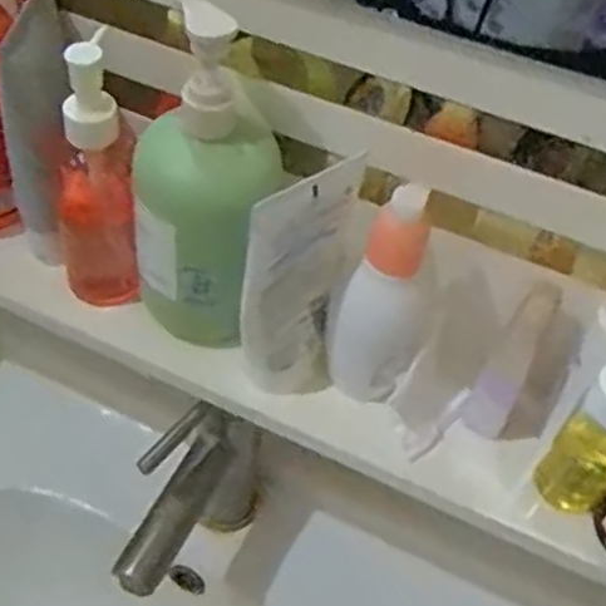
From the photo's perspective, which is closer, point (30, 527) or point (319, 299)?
point (319, 299)

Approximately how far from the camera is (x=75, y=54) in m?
0.390

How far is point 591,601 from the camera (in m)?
0.627

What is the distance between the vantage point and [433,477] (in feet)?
1.477

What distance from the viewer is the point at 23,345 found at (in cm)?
72.4

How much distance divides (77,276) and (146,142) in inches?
4.55

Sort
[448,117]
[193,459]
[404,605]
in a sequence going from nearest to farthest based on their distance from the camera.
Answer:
[448,117] < [193,459] < [404,605]

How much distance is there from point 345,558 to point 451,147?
0.376 metres

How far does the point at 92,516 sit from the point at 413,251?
0.393 meters

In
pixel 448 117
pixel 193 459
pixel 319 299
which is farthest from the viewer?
pixel 193 459

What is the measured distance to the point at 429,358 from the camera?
481mm

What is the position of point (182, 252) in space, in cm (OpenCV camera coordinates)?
(-6.4, -2.7, 43.7)

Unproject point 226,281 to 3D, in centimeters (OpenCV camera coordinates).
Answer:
(-4.2, -1.2, 45.0)

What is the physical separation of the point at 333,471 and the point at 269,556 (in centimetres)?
8.5

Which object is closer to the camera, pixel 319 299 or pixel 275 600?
pixel 319 299

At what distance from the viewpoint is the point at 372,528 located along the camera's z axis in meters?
0.663

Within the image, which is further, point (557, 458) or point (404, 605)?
point (404, 605)

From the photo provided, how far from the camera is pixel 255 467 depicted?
0.648 m

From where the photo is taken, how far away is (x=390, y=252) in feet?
1.460

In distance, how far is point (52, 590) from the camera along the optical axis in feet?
2.230

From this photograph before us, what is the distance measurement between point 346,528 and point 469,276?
283 millimetres

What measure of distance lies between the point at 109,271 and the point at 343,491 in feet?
0.917

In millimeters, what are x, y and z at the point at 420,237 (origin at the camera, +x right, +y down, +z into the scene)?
(63, -35, 445)
